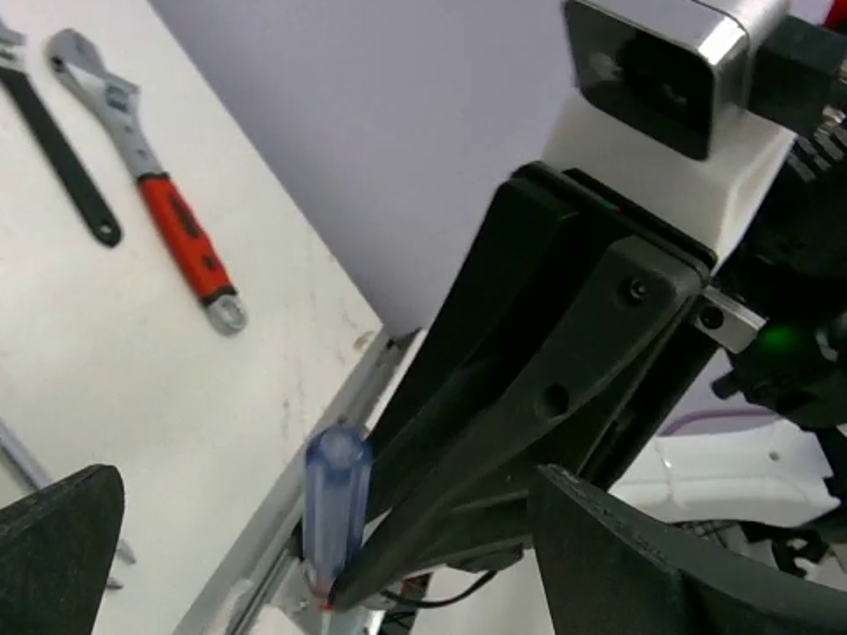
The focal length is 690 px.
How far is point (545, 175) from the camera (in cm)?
17.9
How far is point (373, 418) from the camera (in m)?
0.610
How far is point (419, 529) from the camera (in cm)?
18.6
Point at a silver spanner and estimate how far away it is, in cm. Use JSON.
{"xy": [102, 90], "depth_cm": 49.6}
